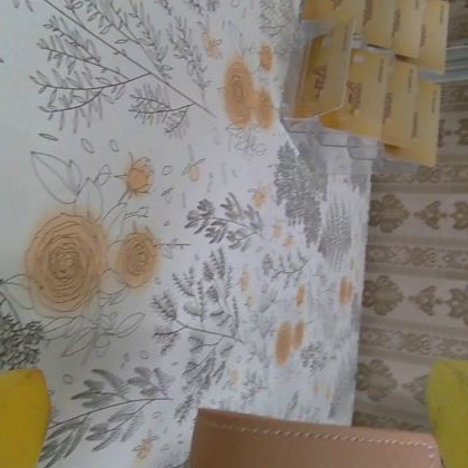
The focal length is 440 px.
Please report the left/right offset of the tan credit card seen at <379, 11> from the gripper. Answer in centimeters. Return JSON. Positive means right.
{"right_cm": 13.7}
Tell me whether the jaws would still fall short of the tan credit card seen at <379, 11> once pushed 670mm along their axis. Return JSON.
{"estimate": false}
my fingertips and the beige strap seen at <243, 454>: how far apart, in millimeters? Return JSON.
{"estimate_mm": 23}
